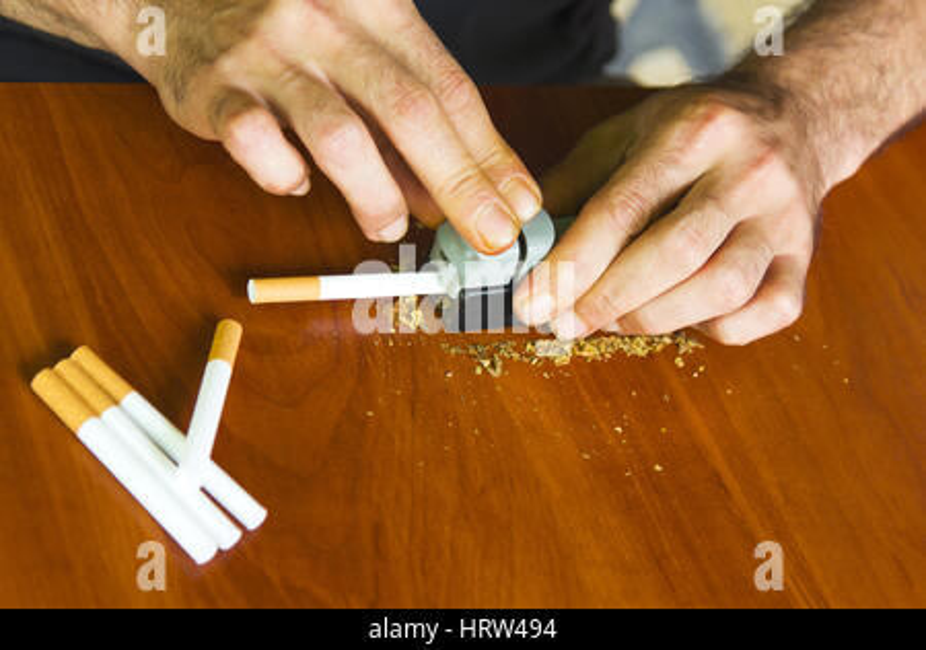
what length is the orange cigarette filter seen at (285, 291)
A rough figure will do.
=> Around 3 cm.
